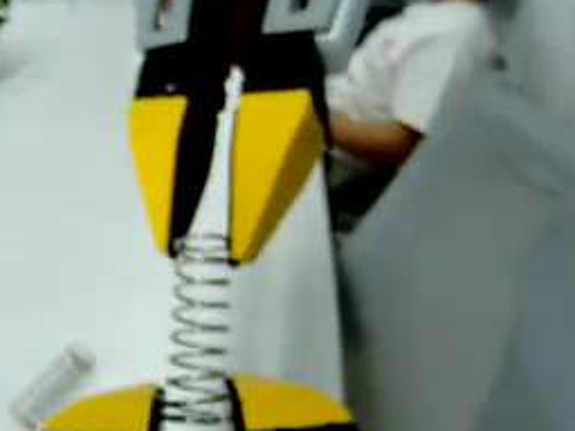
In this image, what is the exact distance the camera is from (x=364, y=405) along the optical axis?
24.0cm

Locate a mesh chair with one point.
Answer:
(573, 355)

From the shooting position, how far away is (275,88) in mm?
131

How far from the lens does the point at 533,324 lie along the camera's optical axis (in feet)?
0.644

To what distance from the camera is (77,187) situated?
361mm

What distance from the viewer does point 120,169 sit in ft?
1.306

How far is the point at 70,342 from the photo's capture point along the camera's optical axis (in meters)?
0.230

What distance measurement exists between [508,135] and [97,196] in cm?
29.6

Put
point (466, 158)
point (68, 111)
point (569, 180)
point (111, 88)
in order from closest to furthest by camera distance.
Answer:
point (569, 180), point (466, 158), point (68, 111), point (111, 88)

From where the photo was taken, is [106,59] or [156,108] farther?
[106,59]

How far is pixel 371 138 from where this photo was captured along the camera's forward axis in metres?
0.884

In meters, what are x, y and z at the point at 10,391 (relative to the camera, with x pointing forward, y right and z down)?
(0.193, -0.129, 0.091)

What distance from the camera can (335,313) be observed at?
28.8 centimetres

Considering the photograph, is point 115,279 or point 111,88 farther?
point 111,88

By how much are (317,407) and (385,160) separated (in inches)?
32.57

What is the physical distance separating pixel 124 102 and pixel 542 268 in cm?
48.8

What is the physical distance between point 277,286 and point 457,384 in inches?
5.26

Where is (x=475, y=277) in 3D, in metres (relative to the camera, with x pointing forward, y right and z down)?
(0.230, 0.097, 0.033)
